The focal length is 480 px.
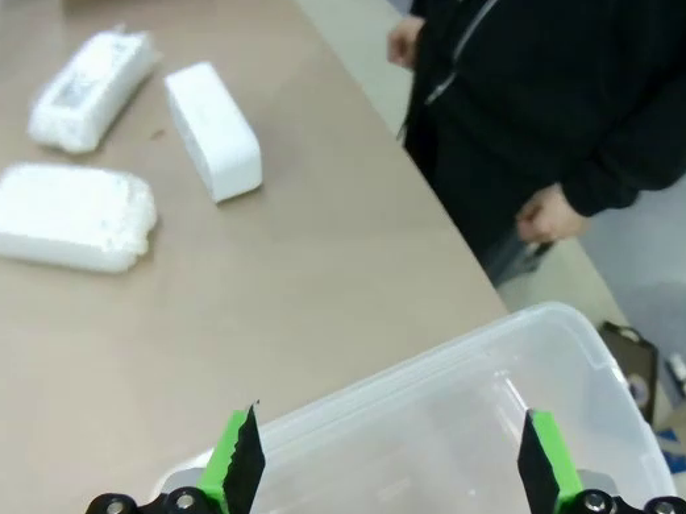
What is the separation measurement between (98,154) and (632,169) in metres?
0.596

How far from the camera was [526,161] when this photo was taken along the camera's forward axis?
57.6cm

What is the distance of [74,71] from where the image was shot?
437mm

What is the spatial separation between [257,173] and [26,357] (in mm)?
264

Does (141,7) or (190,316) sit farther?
(141,7)

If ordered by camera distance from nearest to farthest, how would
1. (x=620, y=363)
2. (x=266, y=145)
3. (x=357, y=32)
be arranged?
(x=266, y=145), (x=620, y=363), (x=357, y=32)

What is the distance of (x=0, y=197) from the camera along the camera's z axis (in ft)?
1.153

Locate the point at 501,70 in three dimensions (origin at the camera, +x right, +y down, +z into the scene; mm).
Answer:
(187, -226, 525)

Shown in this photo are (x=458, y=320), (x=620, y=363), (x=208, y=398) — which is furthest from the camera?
(x=620, y=363)

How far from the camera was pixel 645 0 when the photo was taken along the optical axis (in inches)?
14.38

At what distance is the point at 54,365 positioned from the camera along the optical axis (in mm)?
344

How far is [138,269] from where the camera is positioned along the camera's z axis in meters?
0.398

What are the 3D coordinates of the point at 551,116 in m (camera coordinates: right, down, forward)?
(0.244, -0.169, 0.515)

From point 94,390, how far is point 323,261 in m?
0.228

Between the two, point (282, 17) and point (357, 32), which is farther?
point (357, 32)

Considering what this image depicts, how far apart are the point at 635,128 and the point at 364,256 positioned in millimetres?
345

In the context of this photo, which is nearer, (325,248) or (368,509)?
(368,509)

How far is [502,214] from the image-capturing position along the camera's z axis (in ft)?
2.293

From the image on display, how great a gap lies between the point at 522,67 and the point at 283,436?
0.473m

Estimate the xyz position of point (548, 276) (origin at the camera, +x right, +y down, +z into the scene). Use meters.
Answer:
(0.705, 0.060, 1.544)

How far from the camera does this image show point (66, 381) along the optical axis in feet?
1.115

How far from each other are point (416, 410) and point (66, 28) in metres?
0.667

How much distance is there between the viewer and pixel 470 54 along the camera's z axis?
0.559m
